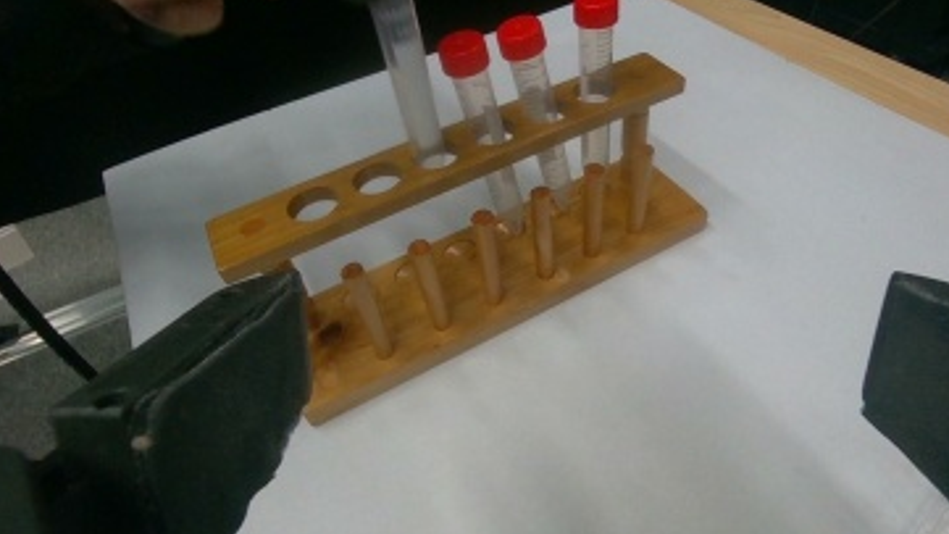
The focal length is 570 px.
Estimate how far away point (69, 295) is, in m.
1.267
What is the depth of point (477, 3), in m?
0.913
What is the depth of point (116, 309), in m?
1.208
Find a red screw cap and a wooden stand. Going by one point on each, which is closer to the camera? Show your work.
Red screw cap: pixel (463, 56), depth ≈ 23.6 cm
Wooden stand: pixel (529, 274), depth ≈ 30.5 cm
Compare the depths: 23.6 < 30.5
Closer to the camera: red screw cap
